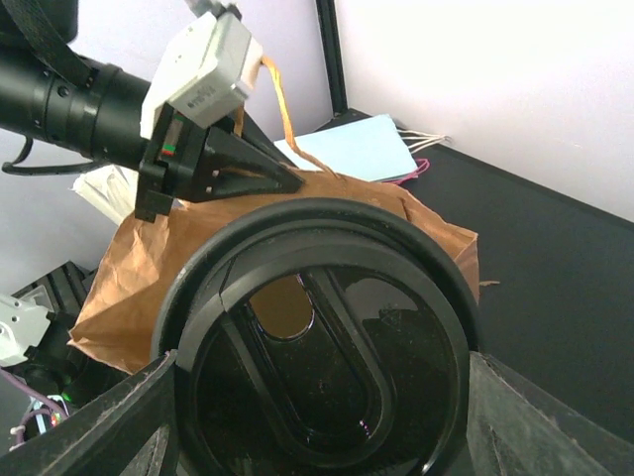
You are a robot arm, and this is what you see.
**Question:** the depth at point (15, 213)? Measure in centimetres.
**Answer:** 67.5

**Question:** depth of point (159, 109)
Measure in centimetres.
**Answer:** 19.9

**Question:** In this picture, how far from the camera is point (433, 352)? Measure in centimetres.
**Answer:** 9.6

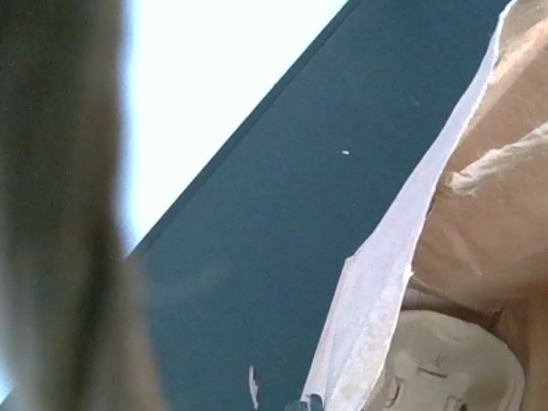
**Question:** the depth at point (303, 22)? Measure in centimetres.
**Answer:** 74.2

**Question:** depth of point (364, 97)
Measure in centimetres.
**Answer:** 64.2

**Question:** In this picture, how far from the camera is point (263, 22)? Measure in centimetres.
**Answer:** 69.3

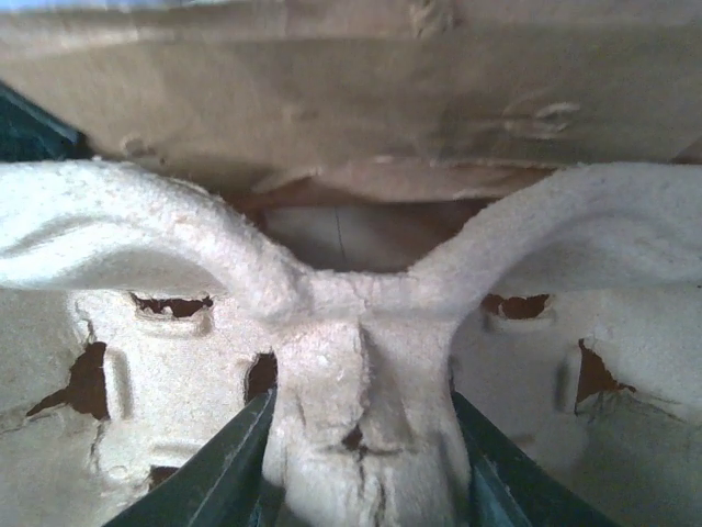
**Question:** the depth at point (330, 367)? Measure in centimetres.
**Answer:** 6.8

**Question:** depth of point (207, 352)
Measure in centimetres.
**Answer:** 11.7

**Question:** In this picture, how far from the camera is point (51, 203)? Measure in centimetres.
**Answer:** 6.8

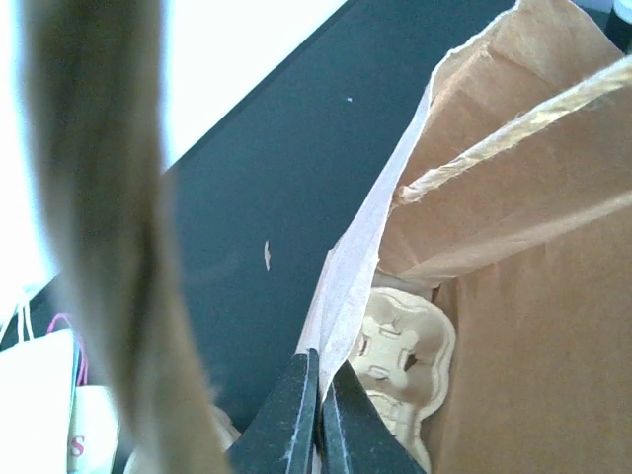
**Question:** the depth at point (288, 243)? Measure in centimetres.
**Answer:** 49.2

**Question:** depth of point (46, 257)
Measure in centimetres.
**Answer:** 54.4

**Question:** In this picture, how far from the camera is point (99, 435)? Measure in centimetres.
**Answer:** 43.0

